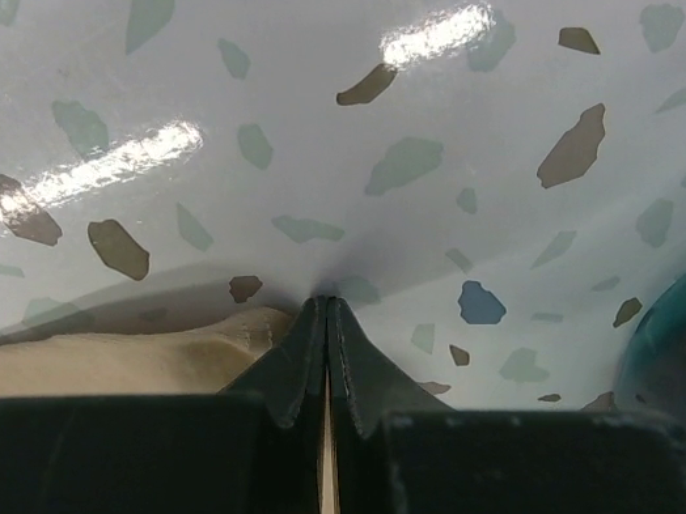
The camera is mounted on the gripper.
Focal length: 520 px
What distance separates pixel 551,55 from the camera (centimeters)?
11.0
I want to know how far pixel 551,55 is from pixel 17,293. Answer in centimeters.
14.7
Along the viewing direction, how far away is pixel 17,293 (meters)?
0.138
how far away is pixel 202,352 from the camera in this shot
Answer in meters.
0.147
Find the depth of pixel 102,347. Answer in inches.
5.8
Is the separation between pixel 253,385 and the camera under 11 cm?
Yep
